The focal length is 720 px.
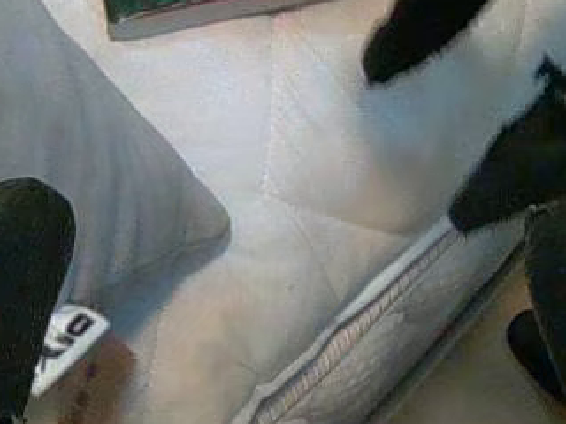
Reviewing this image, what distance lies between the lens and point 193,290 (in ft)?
0.918

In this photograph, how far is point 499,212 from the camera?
0.205 m

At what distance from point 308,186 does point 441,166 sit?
6.4 centimetres

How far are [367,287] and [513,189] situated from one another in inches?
5.38

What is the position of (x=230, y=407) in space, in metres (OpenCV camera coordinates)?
(-0.021, 0.077, 0.291)

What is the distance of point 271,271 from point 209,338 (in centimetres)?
3.6

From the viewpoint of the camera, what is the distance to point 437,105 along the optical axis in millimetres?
320

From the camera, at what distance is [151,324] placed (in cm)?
27.3

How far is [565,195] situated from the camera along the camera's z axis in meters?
0.203

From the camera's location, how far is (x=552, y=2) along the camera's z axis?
13.31 inches

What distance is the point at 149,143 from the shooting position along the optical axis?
23.8cm

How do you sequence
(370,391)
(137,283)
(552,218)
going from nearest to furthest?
(552,218)
(137,283)
(370,391)

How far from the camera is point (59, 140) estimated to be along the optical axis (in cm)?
18.9

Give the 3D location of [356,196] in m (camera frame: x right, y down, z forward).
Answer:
(0.031, -0.006, 0.308)

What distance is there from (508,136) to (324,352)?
0.169 metres

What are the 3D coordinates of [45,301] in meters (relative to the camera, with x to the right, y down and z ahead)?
(-0.031, 0.012, 0.094)

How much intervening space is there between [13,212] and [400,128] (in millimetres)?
244

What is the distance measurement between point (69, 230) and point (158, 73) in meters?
0.206

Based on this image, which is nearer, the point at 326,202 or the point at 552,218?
the point at 552,218

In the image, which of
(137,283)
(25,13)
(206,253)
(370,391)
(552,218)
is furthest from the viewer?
(370,391)

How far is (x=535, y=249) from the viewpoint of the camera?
0.341 ft

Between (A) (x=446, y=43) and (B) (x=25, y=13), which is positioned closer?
(B) (x=25, y=13)

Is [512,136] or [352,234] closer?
[512,136]
